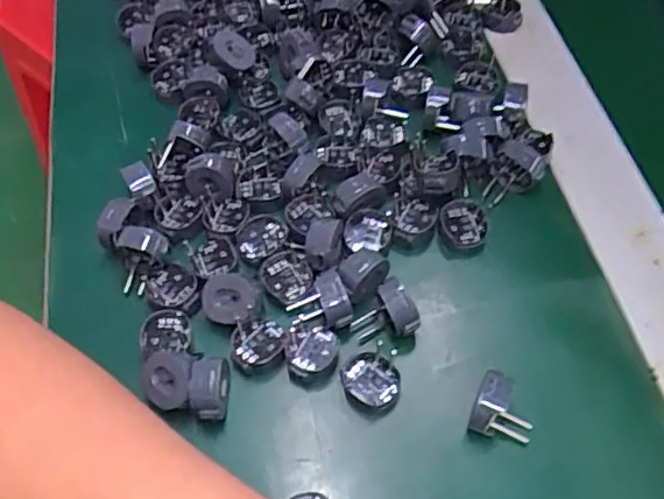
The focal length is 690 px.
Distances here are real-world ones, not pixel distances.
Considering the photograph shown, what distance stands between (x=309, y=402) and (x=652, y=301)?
18.6 cm

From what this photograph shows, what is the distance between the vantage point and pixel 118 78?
0.46 m

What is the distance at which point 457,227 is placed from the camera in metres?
0.38

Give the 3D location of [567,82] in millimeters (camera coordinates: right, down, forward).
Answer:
(151, -107, 440)

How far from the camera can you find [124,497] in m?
0.24

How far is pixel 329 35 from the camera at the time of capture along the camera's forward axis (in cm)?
45.6

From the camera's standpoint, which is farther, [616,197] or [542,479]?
[616,197]

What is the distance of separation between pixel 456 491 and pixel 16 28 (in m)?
0.83

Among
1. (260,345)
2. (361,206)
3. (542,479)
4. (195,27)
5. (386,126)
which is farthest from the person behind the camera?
(195,27)

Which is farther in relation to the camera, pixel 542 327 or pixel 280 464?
pixel 542 327

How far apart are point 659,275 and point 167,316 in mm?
260

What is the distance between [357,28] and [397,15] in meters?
0.03

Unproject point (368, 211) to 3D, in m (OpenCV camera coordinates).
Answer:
(0.020, -0.021, 0.382)

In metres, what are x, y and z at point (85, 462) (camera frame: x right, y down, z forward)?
(-0.090, 0.077, 0.250)

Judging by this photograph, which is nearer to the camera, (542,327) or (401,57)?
(542,327)

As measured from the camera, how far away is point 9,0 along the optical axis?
2.892ft

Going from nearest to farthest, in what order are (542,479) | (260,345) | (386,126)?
(542,479) < (260,345) < (386,126)

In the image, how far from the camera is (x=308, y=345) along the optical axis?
34.2 cm

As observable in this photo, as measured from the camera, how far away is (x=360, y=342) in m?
0.35

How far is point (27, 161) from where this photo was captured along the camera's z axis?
1431 millimetres

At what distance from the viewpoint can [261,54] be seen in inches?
17.82

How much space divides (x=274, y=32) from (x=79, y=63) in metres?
0.14

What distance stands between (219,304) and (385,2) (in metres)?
0.23
